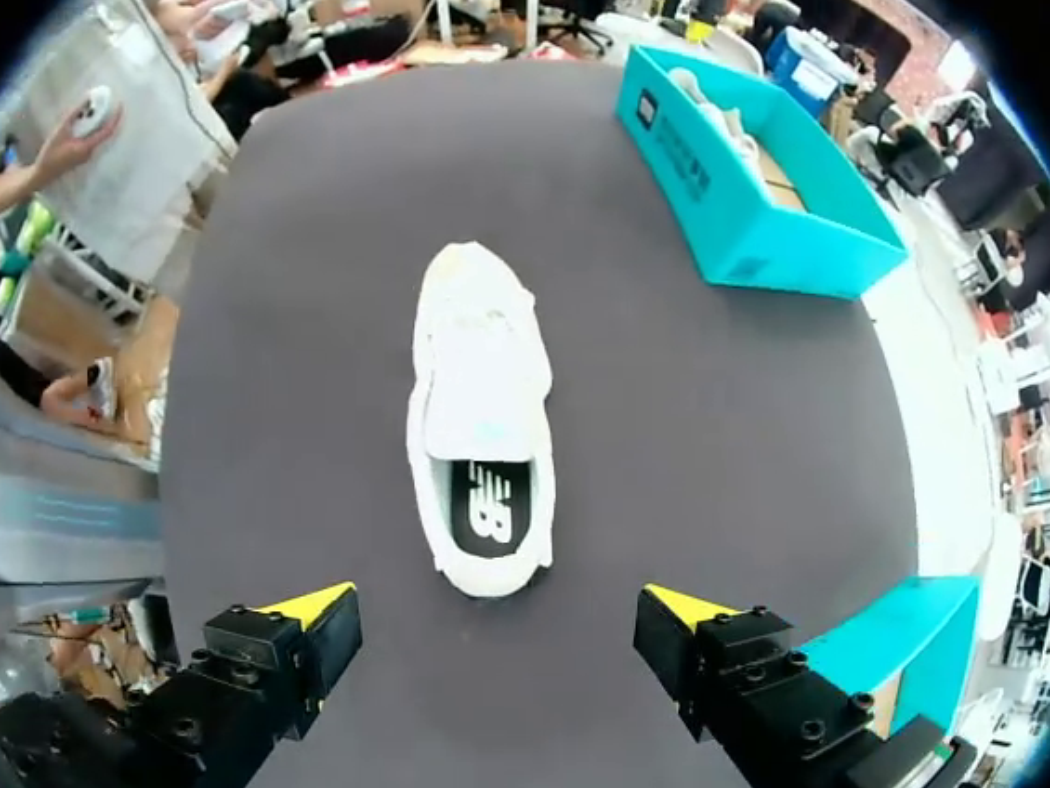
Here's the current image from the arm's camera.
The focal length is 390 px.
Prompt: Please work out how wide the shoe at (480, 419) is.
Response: 91 millimetres

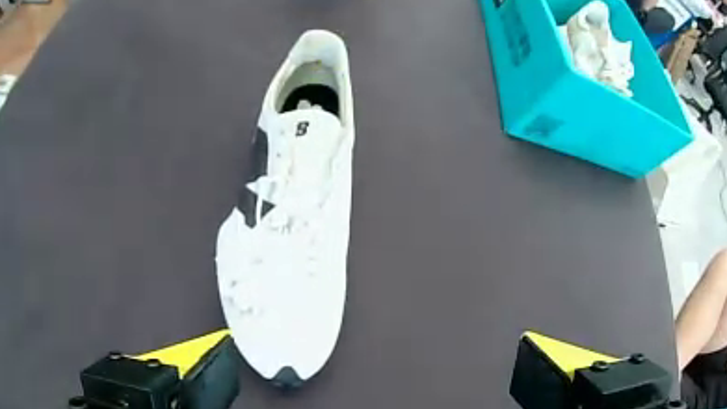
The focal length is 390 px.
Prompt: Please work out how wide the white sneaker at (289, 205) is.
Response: 90 millimetres

